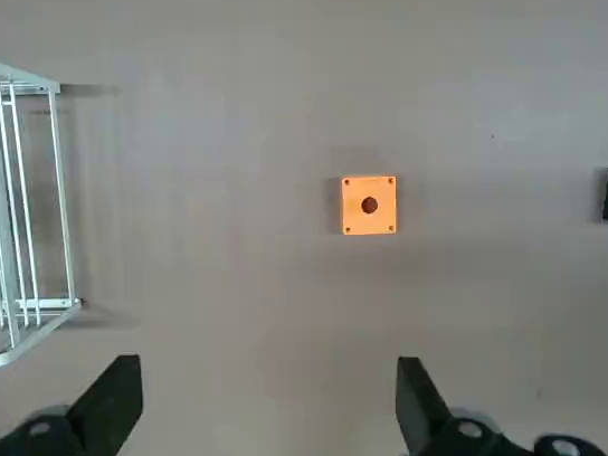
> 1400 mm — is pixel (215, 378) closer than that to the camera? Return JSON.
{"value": true}
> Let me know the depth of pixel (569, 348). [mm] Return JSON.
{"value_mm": 656}
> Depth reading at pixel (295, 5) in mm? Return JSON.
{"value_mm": 566}
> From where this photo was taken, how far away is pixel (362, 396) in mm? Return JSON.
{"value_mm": 654}
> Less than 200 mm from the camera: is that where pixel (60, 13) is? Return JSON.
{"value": false}
